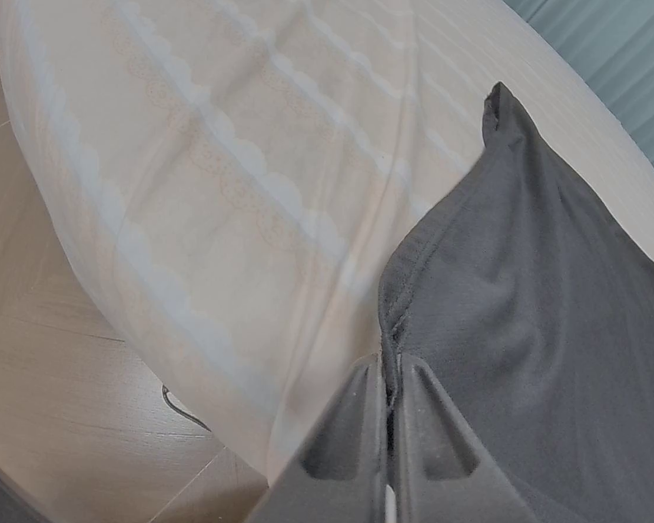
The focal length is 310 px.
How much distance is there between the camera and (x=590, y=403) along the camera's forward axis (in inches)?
6.53

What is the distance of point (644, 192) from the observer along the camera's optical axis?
18.91 inches

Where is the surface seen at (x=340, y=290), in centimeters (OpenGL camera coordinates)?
(0.7, -1.5, -15.6)

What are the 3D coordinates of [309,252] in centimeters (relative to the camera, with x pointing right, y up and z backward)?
(-0.9, 0.5, -15.7)

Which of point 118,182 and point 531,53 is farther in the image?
point 531,53

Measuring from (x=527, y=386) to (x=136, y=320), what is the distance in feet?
0.696

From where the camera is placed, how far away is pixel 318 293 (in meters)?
0.152

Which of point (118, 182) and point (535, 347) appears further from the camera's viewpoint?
point (535, 347)

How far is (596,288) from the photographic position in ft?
0.717

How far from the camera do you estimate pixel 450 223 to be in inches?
7.15

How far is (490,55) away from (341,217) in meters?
0.446

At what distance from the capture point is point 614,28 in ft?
2.276

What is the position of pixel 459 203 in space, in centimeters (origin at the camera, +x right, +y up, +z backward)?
(9.1, 3.8, -19.4)

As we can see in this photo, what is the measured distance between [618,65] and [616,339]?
4.966 feet

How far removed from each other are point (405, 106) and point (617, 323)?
29.2cm

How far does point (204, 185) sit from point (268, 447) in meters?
0.129

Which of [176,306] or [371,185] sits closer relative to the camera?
[176,306]

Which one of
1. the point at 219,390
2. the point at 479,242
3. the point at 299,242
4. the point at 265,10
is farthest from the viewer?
the point at 265,10

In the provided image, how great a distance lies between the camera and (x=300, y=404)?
13.5 cm

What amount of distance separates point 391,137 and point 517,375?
180mm

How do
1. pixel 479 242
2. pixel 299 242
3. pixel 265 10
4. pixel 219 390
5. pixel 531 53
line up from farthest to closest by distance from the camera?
pixel 531 53 > pixel 265 10 > pixel 479 242 > pixel 299 242 > pixel 219 390

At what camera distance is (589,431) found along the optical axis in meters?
0.156

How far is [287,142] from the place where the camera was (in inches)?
6.96
